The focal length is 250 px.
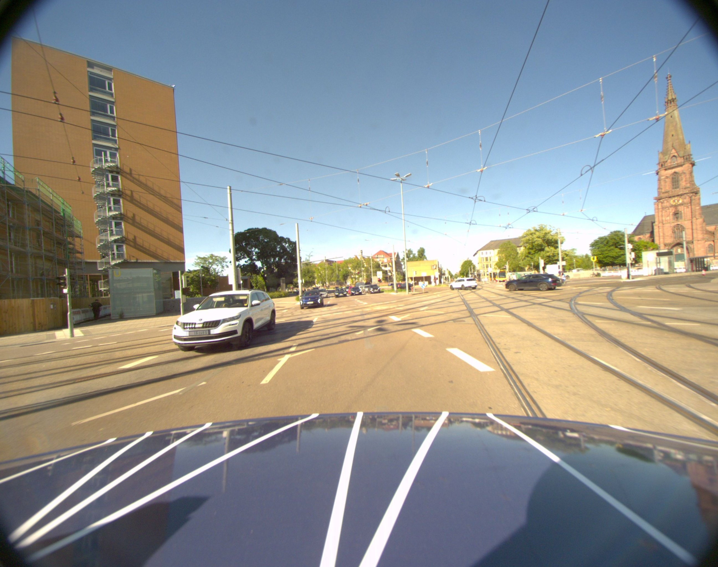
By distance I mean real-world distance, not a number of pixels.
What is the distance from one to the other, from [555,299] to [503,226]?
6319 mm

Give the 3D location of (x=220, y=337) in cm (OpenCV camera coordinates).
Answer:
(-360, 130, 649)

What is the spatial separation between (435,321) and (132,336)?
14432mm

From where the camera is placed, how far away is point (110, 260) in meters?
38.5

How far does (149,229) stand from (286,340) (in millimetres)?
47293

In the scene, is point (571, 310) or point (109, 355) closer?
point (109, 355)

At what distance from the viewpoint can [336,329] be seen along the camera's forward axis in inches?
399

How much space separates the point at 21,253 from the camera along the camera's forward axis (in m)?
20.0

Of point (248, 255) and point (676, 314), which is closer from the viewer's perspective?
point (676, 314)

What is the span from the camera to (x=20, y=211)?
20427 millimetres

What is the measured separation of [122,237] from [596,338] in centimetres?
5505

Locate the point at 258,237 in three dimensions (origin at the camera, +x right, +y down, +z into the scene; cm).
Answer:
(-2876, -1382, 7125)

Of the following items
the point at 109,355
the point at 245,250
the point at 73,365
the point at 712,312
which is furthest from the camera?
the point at 245,250

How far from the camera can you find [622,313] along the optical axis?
33.0 feet

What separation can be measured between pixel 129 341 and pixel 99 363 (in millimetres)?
4399

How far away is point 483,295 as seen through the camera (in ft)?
74.7

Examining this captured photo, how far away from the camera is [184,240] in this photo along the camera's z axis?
146 ft

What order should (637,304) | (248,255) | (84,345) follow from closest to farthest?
(84,345), (637,304), (248,255)

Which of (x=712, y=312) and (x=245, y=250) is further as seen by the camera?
(x=245, y=250)

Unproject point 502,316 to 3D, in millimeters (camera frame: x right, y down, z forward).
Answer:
(6122, 1308, 10882)

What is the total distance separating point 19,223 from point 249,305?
25069mm

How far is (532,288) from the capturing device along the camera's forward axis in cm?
2356

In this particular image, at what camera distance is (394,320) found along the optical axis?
11555mm
